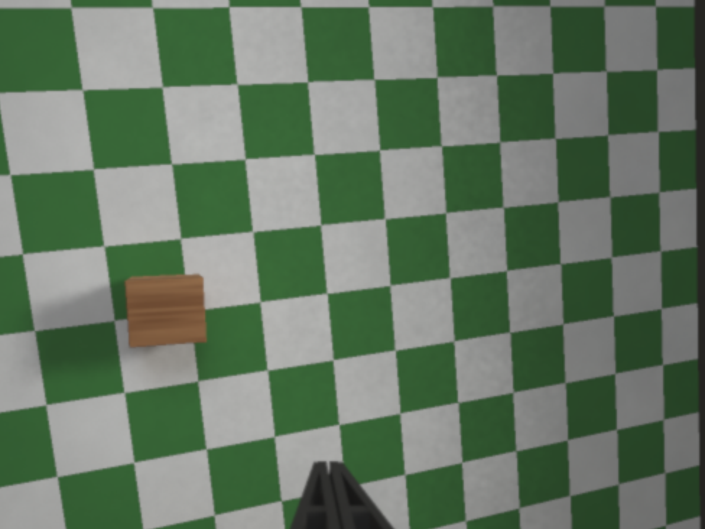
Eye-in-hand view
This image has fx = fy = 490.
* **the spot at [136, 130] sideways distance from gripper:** left by 3 inches
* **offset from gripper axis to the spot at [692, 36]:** right by 11 inches / up by 7 inches
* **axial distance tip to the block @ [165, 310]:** 5 inches
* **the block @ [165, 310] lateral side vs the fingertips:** left
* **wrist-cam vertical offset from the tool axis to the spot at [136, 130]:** up by 4 inches
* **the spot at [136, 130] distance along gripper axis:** 7 inches
